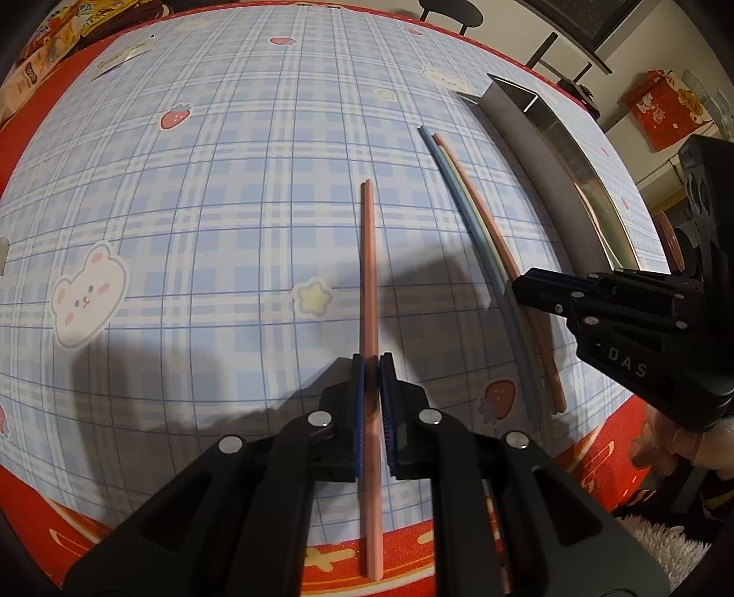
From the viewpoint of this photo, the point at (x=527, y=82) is 35.1 centimetres away.
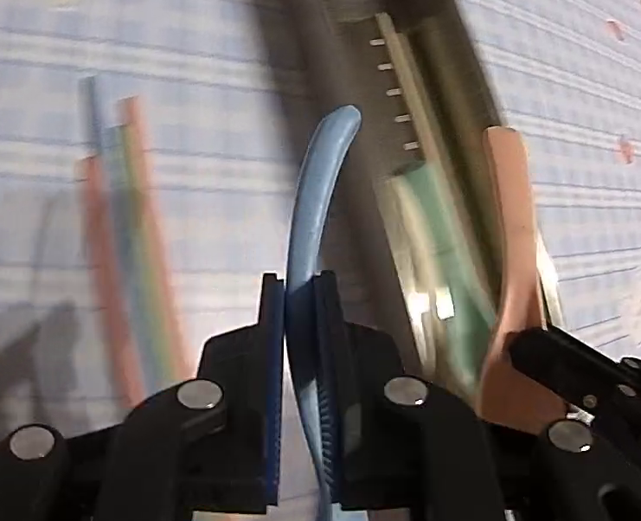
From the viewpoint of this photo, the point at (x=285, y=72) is 25.3 centimetres away.
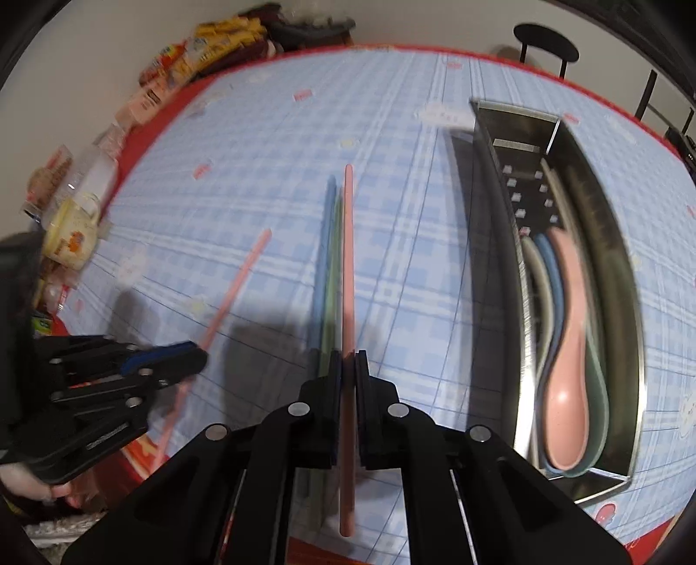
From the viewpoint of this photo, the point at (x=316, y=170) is 21.5 centimetres away.
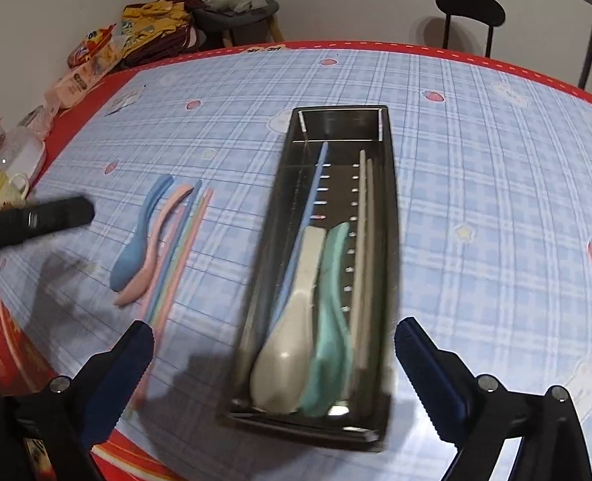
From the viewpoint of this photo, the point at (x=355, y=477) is 14.8 centimetres away.
